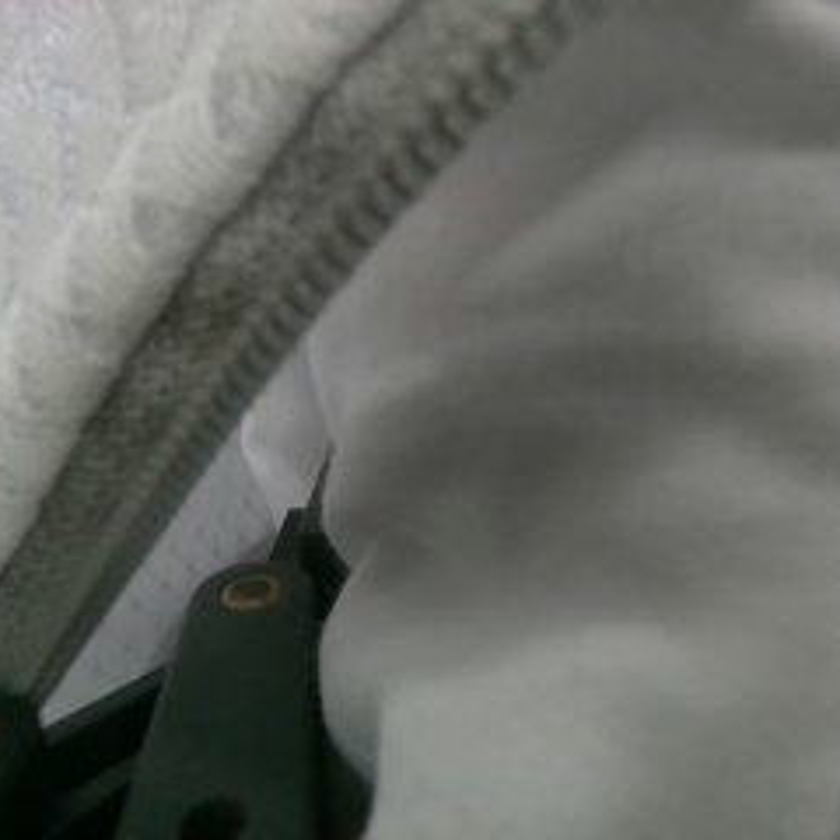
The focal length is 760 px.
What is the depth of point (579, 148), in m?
0.064
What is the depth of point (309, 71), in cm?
6.7
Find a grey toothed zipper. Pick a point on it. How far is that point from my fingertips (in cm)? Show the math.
Where the fingertips would meet: pixel (516, 463), depth: about 11.2 cm
Grey toothed zipper: pixel (428, 78), depth: about 6.6 cm
Ahead = object depth - fingertip depth = 6.6 - 11.2 = -4.6 cm
Right of the fingertips: about -1.2 cm
Down from the fingertips: about -3.6 cm
Total distance = sqrt(ahead^2 + right^2 + down^2) = sqrt((-4.6)^2 + (-1.2)^2 + (-3.6)^2) = 6.0 cm
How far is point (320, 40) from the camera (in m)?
0.066
